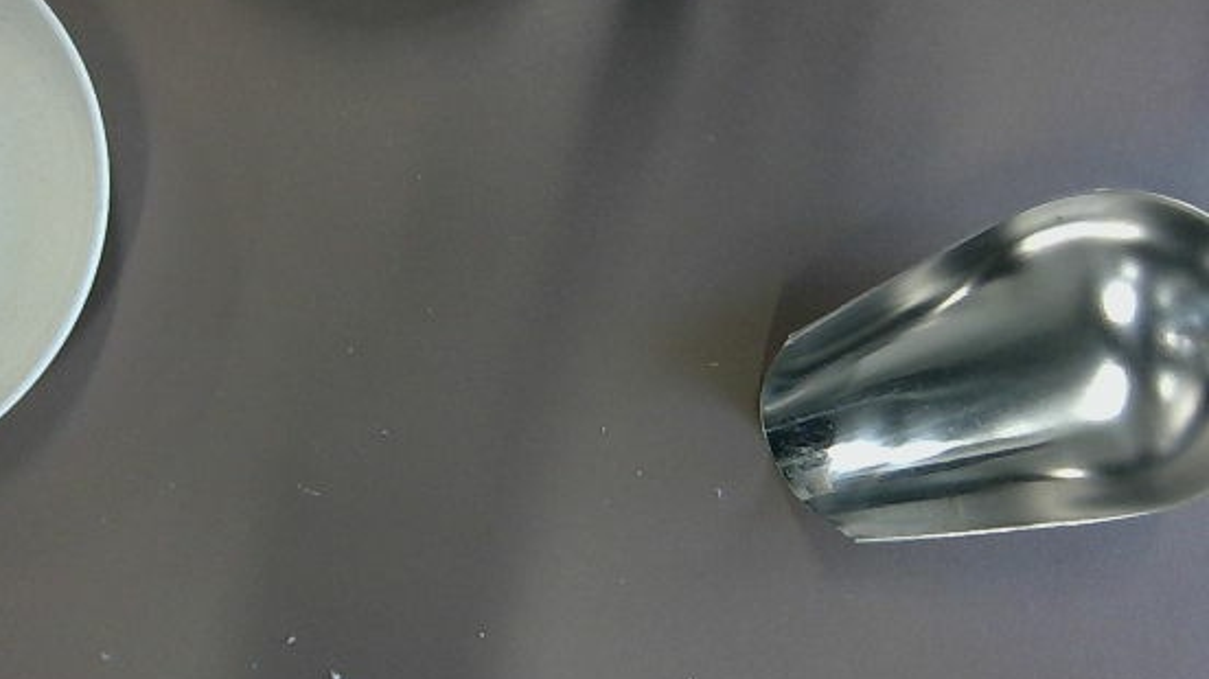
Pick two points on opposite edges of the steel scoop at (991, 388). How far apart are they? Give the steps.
Real size: about 9.6 cm
Endpoints: (977, 236), (1004, 528)
Size in the image = sqrt((1004 - 977)^2 + (528 - 236)^2) = 293 px
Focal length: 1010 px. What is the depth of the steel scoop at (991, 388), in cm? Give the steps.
Distance = focal length * real size / size in the image = 1010 * 9.6 / 293 = 33.1 cm
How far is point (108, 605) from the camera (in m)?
0.349
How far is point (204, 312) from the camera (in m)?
0.356
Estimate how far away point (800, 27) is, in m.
0.355
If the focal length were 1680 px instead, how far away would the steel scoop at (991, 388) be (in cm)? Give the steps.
Distance = focal length * real size / size in the image = 1680 * 9.6 / 293 = 55.0 cm
